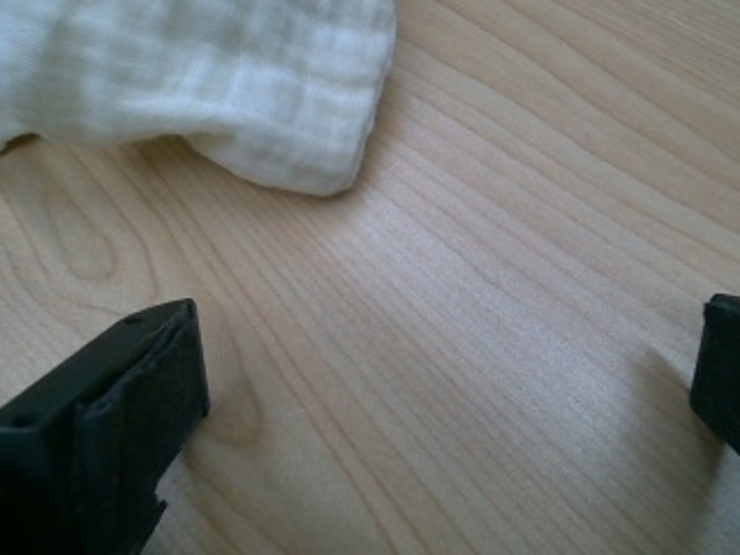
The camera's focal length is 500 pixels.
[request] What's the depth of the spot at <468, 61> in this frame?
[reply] 13.7 centimetres
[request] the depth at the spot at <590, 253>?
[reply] 10.7 centimetres
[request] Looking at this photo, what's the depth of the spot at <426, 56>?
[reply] 13.8 centimetres
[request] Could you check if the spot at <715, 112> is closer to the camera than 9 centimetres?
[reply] No
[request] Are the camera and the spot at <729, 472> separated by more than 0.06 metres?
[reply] Yes
